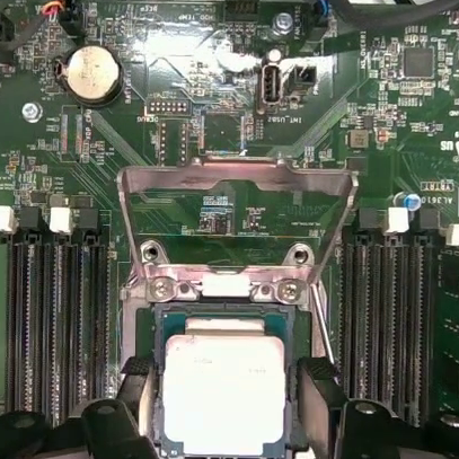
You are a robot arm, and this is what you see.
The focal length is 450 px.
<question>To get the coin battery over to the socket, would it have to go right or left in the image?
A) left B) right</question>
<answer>B</answer>
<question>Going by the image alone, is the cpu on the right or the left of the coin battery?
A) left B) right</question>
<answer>B</answer>
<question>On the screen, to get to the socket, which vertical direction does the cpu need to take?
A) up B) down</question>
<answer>A</answer>
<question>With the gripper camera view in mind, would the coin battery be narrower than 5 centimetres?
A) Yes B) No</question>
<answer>A</answer>
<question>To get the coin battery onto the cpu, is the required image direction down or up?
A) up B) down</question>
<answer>B</answer>
